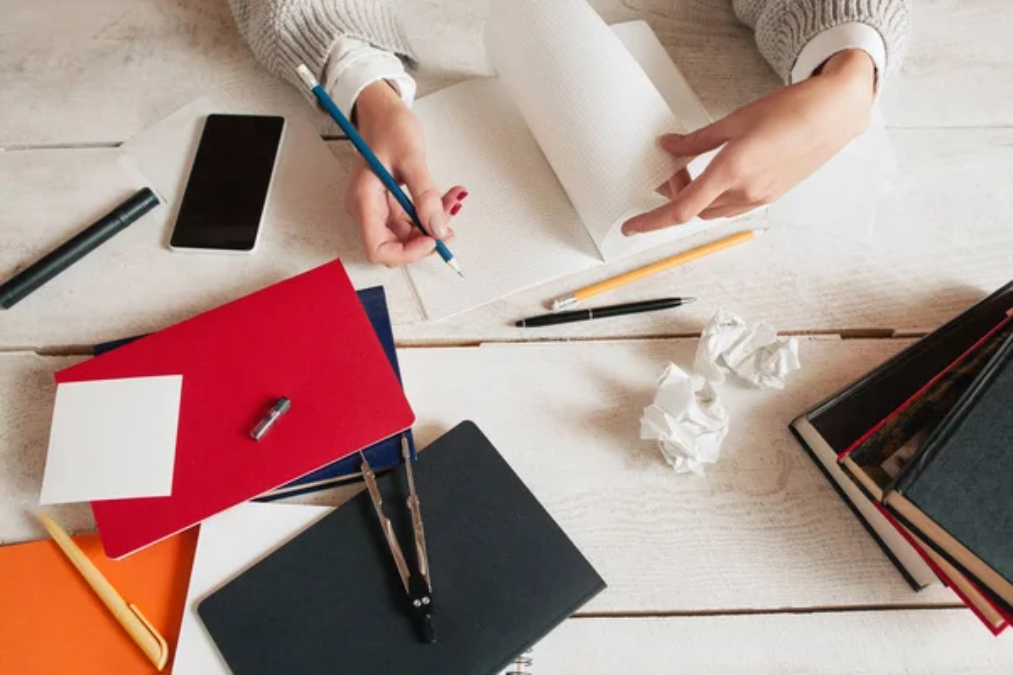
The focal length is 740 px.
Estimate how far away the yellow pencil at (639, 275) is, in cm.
68.1
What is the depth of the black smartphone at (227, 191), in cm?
69.8
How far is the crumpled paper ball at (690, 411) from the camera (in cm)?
60.5
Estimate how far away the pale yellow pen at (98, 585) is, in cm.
53.9
